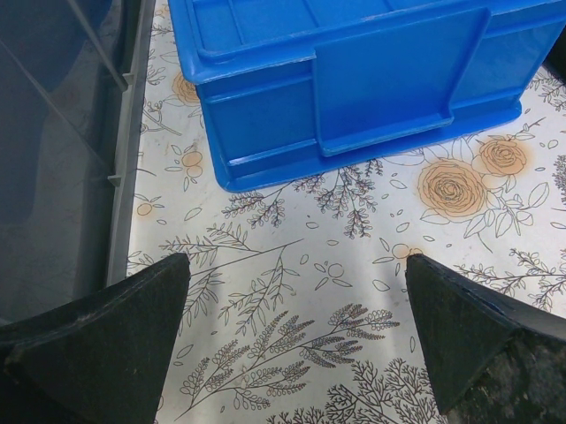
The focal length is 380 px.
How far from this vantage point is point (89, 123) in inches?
8.92

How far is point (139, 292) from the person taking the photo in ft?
0.352

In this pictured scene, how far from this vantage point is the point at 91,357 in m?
0.083

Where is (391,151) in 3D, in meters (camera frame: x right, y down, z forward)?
(0.066, -0.037, 0.230)

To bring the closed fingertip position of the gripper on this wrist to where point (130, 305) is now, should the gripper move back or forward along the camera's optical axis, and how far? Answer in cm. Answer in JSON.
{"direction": "back", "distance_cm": 4.7}

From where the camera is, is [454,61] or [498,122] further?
[498,122]

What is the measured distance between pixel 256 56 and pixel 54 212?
0.118 metres

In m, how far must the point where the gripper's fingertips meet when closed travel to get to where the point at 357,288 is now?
0.060

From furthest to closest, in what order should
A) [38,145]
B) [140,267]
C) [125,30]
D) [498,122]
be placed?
[125,30]
[498,122]
[140,267]
[38,145]

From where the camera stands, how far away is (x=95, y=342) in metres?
0.085

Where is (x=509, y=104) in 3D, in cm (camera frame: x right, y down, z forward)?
(14.1, -6.7, 23.1)

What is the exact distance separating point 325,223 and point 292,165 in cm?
3.9

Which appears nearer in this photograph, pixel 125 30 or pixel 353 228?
pixel 353 228

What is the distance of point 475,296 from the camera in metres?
0.096

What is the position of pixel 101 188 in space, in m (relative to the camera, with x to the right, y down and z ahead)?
(-0.103, -0.013, 0.221)

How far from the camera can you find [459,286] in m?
0.103

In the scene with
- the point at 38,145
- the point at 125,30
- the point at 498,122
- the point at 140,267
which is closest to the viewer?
the point at 38,145

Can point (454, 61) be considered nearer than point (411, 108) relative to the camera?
Yes

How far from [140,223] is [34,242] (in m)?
0.061

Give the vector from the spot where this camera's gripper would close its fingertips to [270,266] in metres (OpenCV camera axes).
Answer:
(-0.012, 0.009, 0.055)

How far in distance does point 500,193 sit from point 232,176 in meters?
0.155

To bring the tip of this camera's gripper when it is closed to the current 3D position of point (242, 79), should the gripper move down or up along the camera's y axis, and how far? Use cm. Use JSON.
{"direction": "up", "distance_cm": 7.7}

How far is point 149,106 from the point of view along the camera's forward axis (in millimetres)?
264

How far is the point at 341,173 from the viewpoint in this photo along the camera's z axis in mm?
228

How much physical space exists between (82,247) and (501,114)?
0.834ft

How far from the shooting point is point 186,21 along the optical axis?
0.563 feet

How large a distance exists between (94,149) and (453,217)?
209 mm
